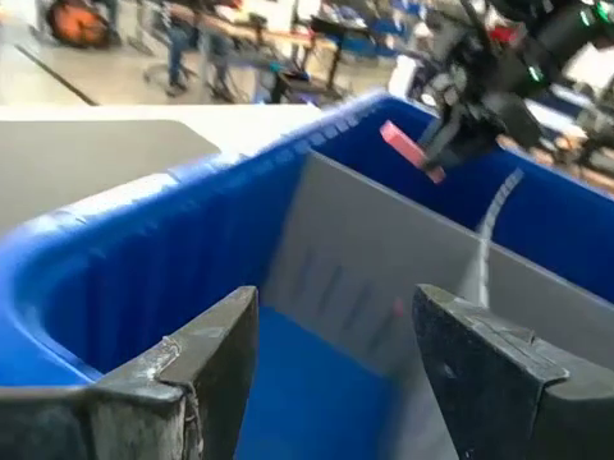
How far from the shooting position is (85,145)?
0.676 metres

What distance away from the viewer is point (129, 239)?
0.220m

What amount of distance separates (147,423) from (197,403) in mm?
16

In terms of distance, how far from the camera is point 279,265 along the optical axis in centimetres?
42.4

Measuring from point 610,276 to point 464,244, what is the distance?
0.265 m

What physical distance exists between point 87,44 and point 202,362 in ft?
17.733

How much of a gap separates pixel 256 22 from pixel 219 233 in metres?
3.404

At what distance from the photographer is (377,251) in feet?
1.230

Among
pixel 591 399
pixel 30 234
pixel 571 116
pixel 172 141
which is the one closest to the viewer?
pixel 591 399

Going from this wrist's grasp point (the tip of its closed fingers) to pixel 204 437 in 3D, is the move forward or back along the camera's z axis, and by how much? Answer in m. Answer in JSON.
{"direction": "back", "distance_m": 0.045}

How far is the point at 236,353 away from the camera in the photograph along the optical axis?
81mm

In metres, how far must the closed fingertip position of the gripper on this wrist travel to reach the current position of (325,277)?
0.297

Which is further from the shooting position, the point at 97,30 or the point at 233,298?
the point at 97,30

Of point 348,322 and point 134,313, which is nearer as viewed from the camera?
point 134,313

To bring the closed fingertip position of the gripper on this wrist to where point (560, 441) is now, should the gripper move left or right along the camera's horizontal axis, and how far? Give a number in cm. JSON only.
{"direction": "right", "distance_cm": 2.5}

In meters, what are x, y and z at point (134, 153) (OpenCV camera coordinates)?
(-0.307, -0.136, 0.735)

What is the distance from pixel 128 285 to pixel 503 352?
21.2cm

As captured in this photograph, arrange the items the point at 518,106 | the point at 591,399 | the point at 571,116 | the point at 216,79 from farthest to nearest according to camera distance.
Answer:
the point at 216,79 → the point at 571,116 → the point at 518,106 → the point at 591,399

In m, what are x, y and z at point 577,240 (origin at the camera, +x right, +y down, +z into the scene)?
(0.319, 0.013, 0.487)

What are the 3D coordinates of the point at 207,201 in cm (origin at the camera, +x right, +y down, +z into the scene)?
(-6.6, -1.9, 27.4)

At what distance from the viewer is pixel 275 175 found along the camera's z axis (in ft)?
1.129

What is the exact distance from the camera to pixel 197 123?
844 mm

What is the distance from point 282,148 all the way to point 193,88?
12.963ft

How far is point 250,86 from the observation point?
3.833 meters

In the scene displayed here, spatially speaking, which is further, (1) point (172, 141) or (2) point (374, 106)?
(1) point (172, 141)

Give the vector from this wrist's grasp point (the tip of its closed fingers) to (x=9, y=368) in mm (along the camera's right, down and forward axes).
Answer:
(-107, 26, 24)

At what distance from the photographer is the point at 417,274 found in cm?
36.2
